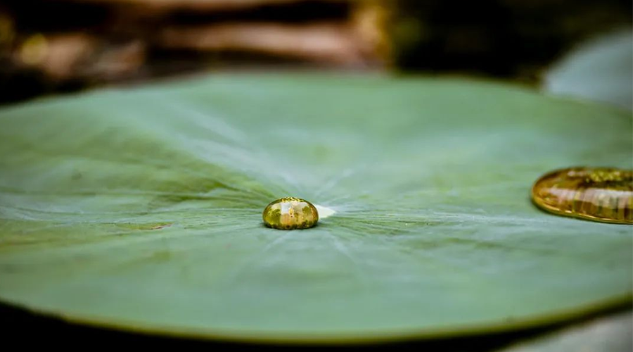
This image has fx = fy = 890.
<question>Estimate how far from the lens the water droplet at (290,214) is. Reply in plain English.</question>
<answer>It's 17.3 centimetres away.</answer>
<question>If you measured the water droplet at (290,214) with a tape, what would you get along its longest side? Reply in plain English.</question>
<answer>1.1 centimetres, roughly.</answer>
